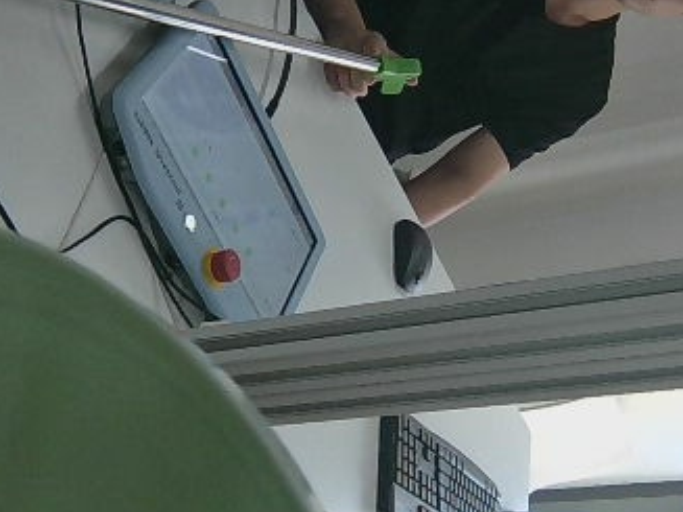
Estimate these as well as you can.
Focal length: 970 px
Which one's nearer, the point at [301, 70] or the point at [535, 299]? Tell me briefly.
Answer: Going with the point at [535, 299].
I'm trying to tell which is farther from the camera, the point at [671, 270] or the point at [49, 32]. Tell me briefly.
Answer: Probably the point at [49, 32].
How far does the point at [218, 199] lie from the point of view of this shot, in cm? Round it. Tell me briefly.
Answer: Roughly 88 centimeters from the viewpoint.
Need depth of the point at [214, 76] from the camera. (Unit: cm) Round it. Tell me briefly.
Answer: About 91 centimeters.
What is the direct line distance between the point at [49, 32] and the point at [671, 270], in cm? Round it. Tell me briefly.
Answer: 52 centimeters
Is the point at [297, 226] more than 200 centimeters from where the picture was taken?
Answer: no
